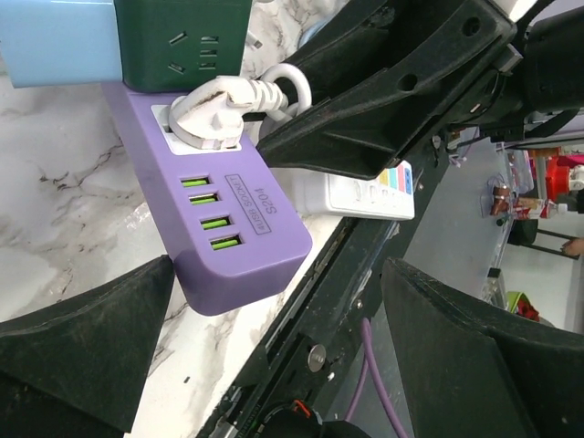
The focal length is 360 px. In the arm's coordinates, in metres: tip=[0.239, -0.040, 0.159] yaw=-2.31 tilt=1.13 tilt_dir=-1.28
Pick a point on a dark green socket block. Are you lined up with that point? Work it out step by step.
Dark green socket block: pixel (177, 43)
Going straight down, the gripper lands at: (279, 268)
Error right in the image ≈ -0.030 m
Error up in the image ≈ 0.094 m
Image right, in the arm's axes = (cos(yaw), sin(yaw)) = (cos(-2.31), sin(-2.31)) = (-0.674, -0.739)
Image up, in the arm's axes = (-sin(yaw), cos(yaw)) = (0.739, -0.674)
Move = error right · image right + error up · image up = -0.030 · (-0.674, -0.739) + 0.094 · (0.739, -0.674) = (0.090, -0.041) m
New position = tip + move = (0.239, -0.040) + (0.090, -0.041) = (0.329, -0.081) m
Length of the move = √(0.090² + (-0.041)²) = 0.099 m
Lined up (within 0.02 m)? 0.099 ≥ 0.02, so no
